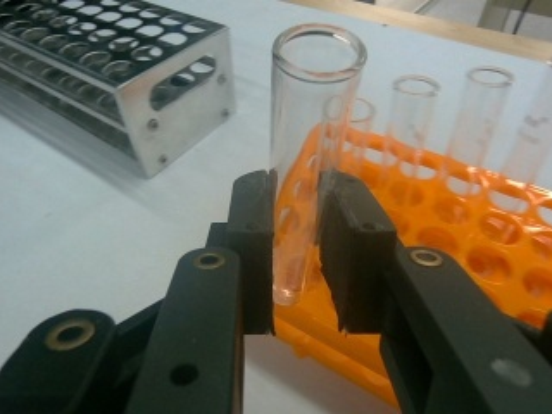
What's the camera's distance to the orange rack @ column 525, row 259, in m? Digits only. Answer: 0.162
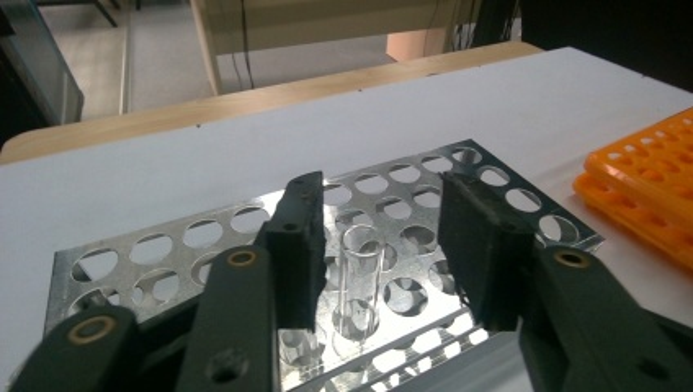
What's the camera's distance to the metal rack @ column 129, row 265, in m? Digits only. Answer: 0.157
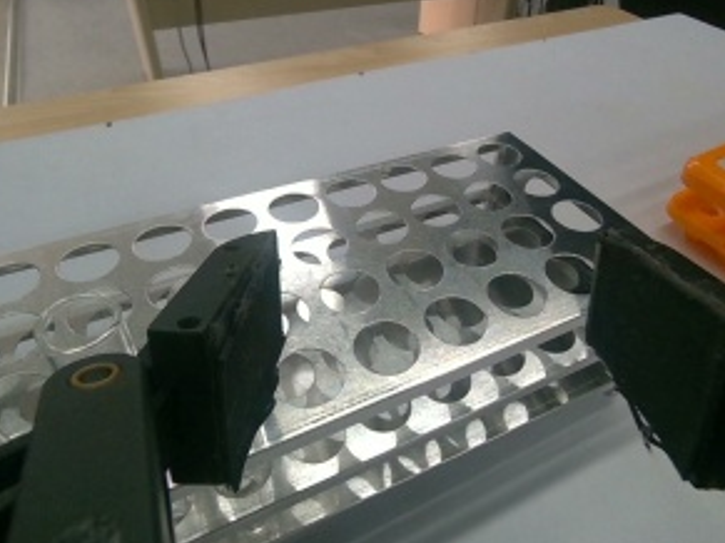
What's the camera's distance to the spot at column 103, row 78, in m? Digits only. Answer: 1.964
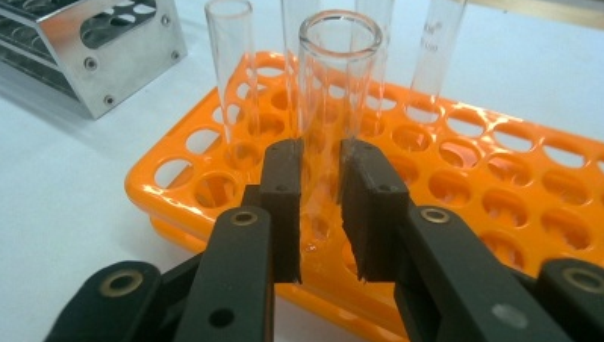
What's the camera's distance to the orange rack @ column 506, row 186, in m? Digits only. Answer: 0.140
